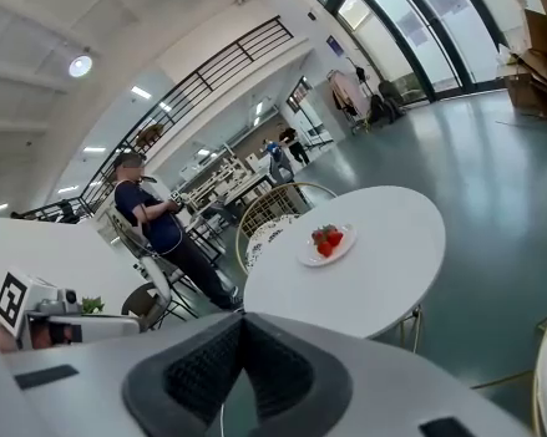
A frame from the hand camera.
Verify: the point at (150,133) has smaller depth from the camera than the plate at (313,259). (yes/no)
No

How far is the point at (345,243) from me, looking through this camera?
Roughly 40.5 centimeters

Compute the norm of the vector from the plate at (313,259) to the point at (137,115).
Roughly 595.4 centimeters

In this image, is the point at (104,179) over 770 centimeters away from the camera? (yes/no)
No

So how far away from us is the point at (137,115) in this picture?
Roughly 399.2 centimeters

